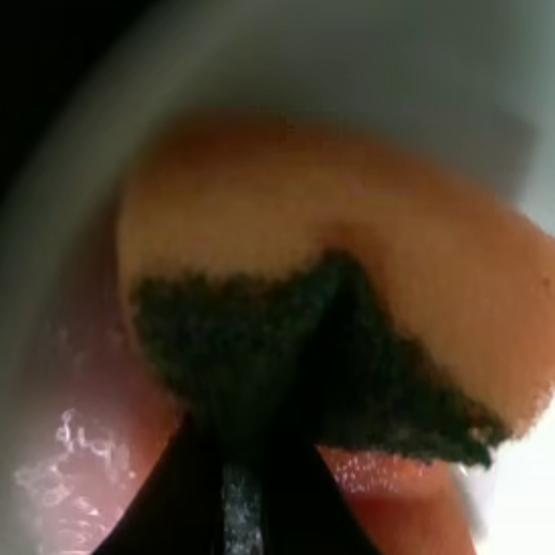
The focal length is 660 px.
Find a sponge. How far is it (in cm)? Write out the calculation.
Position in the image: (346, 293)
Endpoints: (330, 445), (368, 139)
Span in the image = sqrt((368 - 330)^2 + (445 - 139)^2) = 308 px
True span ≈ 4.2 cm
Distance = focal length * true span / span in the image = 660 * 4.2 / 308 = 9.0 cm
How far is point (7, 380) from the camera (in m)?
0.093
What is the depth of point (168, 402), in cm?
9.1
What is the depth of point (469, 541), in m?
0.112
